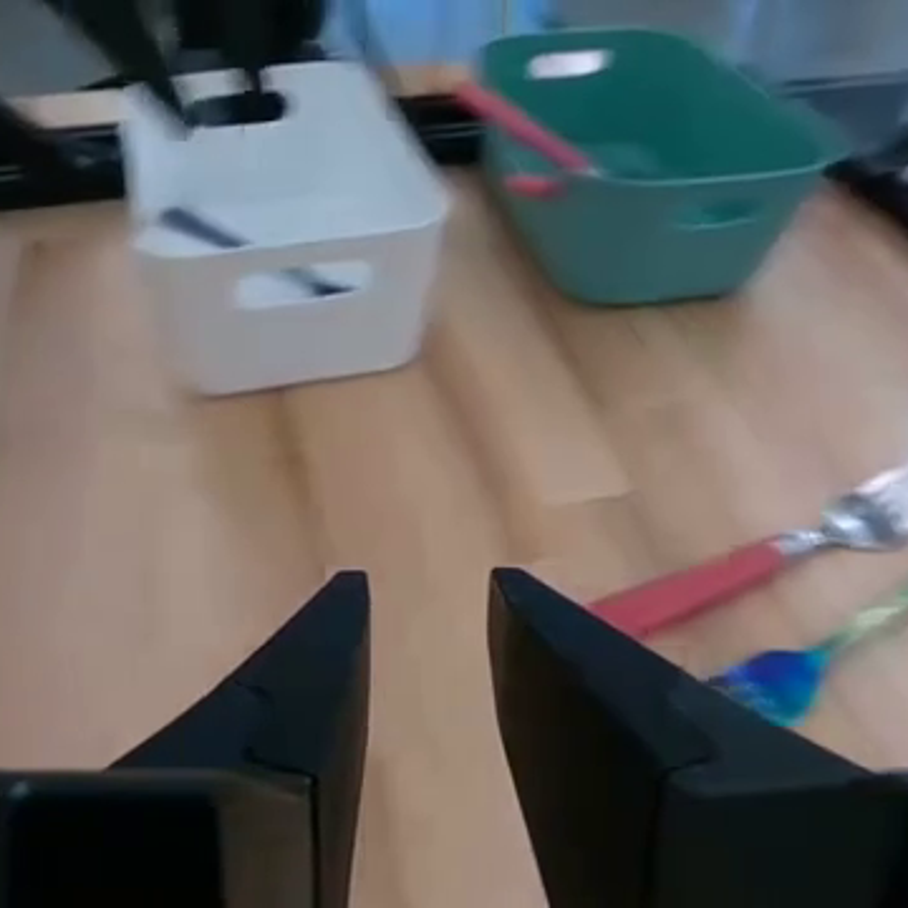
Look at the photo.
Which sideways error, right or left from the camera's view, does the gripper have when the iridescent blue-green utensil @ 773,682 is the reference?
=> left
To protect a centred gripper from the teal plastic bin @ 654,230, on which side should a bumper pad go, left or right?
=> right
Between the red-handled fork @ 889,508 and the image centre, which has the larger pixel x-coordinate, the object or the centre?
=> the object
